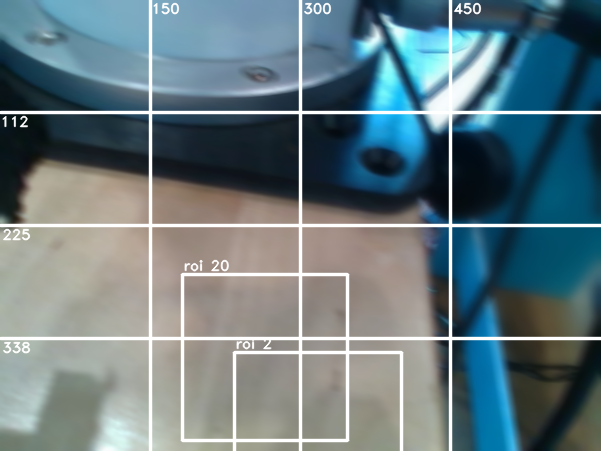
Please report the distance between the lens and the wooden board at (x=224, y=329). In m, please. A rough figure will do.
The z-distance from the camera to the wooden board at (x=224, y=329) is 0.11 meters.
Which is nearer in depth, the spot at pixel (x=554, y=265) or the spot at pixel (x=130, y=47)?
Of the spot at pixel (x=554, y=265) and the spot at pixel (x=130, y=47), the shallower in depth is the spot at pixel (x=130, y=47).
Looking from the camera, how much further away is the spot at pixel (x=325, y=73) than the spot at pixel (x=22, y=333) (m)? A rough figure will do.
The spot at pixel (x=325, y=73) sits deeper in the scene than the spot at pixel (x=22, y=333), by 0.05 meters.
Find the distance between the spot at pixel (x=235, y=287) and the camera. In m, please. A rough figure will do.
The camera is separated from the spot at pixel (x=235, y=287) by 0.12 meters.
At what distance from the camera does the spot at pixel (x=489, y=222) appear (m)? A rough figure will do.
The distance between the lens and the spot at pixel (x=489, y=222) is 1.13 meters.
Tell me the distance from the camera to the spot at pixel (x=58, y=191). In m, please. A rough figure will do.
The spot at pixel (x=58, y=191) is at a depth of 0.13 meters.
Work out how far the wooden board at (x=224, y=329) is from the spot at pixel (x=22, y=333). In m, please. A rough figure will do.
The distance from the wooden board at (x=224, y=329) to the spot at pixel (x=22, y=333) is 0.04 meters.
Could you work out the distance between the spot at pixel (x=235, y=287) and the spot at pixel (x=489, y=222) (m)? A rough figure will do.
The spot at pixel (x=235, y=287) and the spot at pixel (x=489, y=222) sit about 1.08 meters from each other.
